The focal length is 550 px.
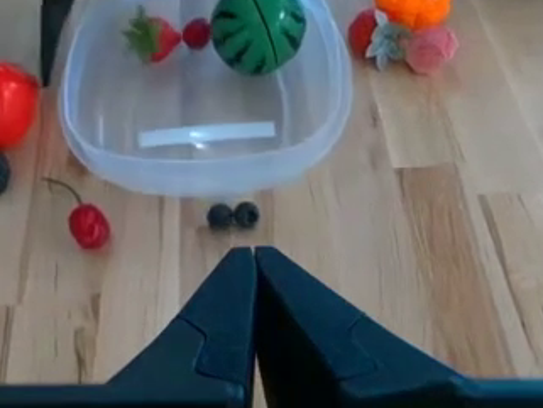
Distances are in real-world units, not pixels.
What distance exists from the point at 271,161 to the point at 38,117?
169mm

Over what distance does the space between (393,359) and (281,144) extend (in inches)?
11.69

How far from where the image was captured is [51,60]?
340 mm

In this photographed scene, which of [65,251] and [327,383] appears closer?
[327,383]

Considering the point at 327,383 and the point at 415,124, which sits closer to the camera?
the point at 327,383

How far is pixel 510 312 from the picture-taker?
0.995ft

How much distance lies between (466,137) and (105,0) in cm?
29.2

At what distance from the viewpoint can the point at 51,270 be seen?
306 millimetres

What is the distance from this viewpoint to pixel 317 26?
411mm

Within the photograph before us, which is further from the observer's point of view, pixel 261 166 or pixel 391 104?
pixel 391 104

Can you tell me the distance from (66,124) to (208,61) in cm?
11.8

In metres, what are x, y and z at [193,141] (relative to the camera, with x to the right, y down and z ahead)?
(-0.052, -0.041, 0.357)

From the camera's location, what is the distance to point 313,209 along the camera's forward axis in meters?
0.333

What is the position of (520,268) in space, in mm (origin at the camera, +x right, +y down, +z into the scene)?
(133, 34, 317)

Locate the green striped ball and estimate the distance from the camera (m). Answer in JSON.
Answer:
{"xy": [259, 22], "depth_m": 0.332}

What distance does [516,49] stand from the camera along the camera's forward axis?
40.9 cm

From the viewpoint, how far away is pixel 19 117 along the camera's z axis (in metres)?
0.321

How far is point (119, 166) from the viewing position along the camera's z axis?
323 millimetres
